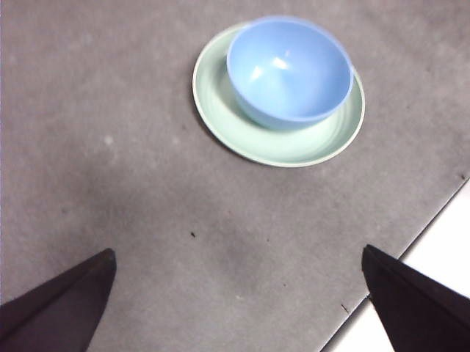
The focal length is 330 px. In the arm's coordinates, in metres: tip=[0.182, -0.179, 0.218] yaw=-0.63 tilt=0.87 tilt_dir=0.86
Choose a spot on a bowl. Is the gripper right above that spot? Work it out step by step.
Bowl: at (288, 71)
Where the gripper would land: (221, 317)
Gap right in the picture: about 0.076 m
Gap up in the picture: about 0.282 m
Picture right, in the arm's axes = (cos(yaw), sin(yaw)) = (cos(-0.63), sin(-0.63)) = (0.808, -0.589)
Picture up, in the arm's axes = (-sin(yaw), cos(yaw)) = (0.589, 0.808)
Move = gap right * picture right + gap up * picture up = 0.076 * (0.808, -0.589) + 0.282 * (0.589, 0.808) = (0.228, 0.183) m
Target = tip + move = (0.182, -0.179) + (0.228, 0.183) = (0.410, 0.004) m
Length of the move = sqrt(0.228^2 + 0.183^2) = 0.292 m
Lined up (within 0.02 m)? 0.292 >= 0.02, so no
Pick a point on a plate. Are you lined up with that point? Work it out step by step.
Plate: at (293, 147)
Where the gripper would land: (221, 317)
Gap right in the picture: about 0.075 m
Gap up in the picture: about 0.175 m
Picture right, in the arm's axes = (cos(yaw), sin(yaw)) = (cos(-0.63), sin(-0.63)) = (0.808, -0.589)
Picture up, in the arm's axes = (-sin(yaw), cos(yaw)) = (0.589, 0.808)
Move = gap right * picture right + gap up * picture up = 0.075 * (0.808, -0.589) + 0.175 * (0.589, 0.808) = (0.164, 0.097) m
Target = tip + move = (0.182, -0.179) + (0.164, 0.097) = (0.346, -0.082) m
Length of the move = sqrt(0.164^2 + 0.097^2) = 0.191 m
Lined up (within 0.02 m)? 0.191 >= 0.02, so no
